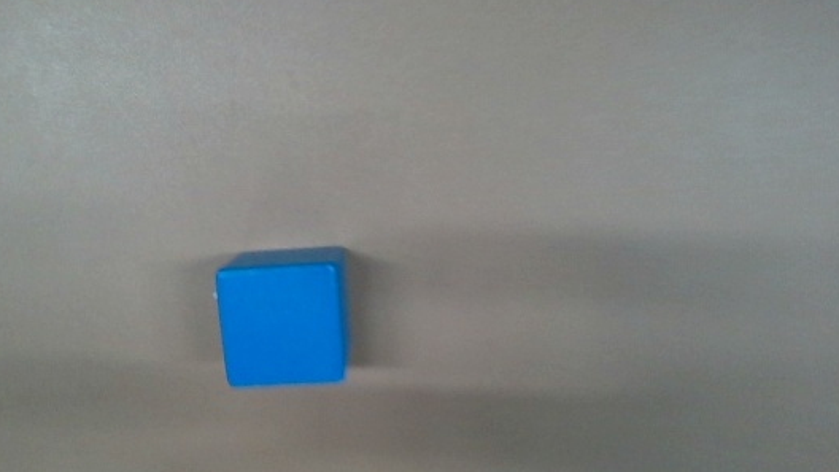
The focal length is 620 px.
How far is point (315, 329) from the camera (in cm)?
24.8
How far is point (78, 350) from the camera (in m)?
0.306
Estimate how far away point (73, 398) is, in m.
0.312
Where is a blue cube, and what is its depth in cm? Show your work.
Location: (283, 320)
Edges: (218, 320), (346, 314)
Size in the image = √((346 − 218)² + (320 − 314)²) = 128 px
Actual size ≈ 5.2 cm
Distance from the camera = focal length × actual size / size in the image = 620 × 5.2 / 128 = 25.2 cm
